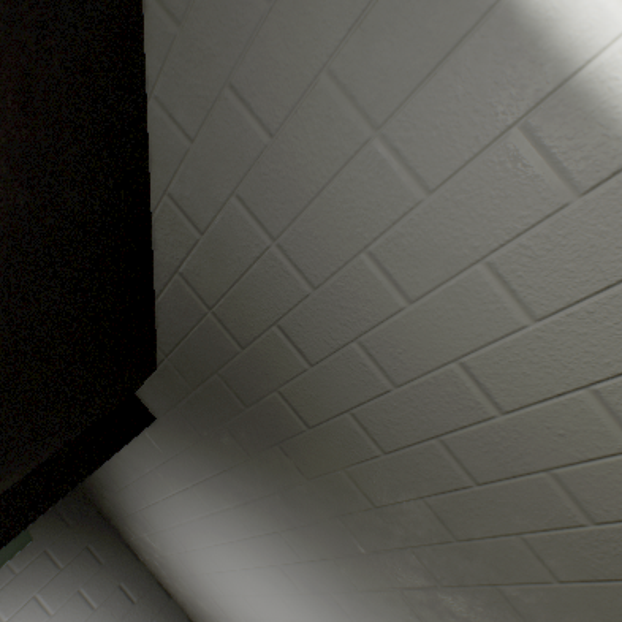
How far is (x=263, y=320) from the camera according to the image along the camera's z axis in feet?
4.92

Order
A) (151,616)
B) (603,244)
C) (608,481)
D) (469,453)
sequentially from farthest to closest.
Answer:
(151,616), (469,453), (608,481), (603,244)

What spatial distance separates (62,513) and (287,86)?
10.4 ft

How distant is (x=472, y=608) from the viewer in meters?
1.61

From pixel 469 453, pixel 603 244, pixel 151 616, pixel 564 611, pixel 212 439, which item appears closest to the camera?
pixel 603 244

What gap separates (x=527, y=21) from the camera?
2.81ft

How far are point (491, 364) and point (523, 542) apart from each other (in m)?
0.55

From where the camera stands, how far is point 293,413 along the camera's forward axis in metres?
1.63

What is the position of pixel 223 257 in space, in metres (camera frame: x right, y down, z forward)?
(-0.26, -0.15, 1.46)

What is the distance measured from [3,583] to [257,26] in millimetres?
3296

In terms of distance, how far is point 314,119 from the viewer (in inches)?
44.0

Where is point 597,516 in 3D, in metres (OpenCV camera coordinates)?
(0.65, 0.48, 1.21)

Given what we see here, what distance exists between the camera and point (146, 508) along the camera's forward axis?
2.77 meters

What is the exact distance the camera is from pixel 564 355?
3.53ft

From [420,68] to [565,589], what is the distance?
4.34 ft

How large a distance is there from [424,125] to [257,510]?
1.65m

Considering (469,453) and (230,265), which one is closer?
(469,453)

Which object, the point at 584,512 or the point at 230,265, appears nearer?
the point at 584,512

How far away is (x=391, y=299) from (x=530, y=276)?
0.31 metres

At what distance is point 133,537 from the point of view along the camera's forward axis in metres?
3.15

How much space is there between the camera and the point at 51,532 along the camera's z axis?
3.05 meters

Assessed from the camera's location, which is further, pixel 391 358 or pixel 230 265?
pixel 230 265

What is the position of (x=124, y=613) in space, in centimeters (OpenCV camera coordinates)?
(-122, 198, 309)
